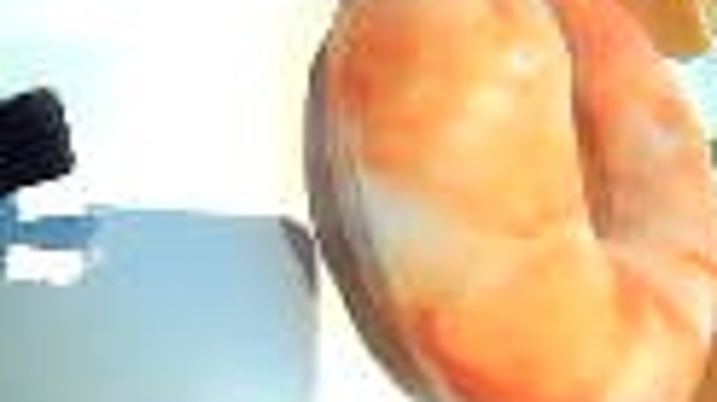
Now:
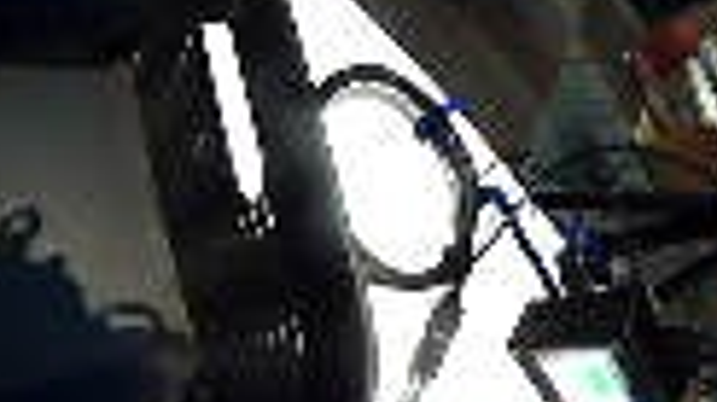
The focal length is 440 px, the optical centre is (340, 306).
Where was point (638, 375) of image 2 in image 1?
out of view
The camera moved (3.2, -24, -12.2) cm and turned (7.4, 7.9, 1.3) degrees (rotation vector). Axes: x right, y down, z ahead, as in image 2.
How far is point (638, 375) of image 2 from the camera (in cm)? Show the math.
Same point in image 1: out of view, so can't triangulate
Estimated depth ≈ 28.4 cm
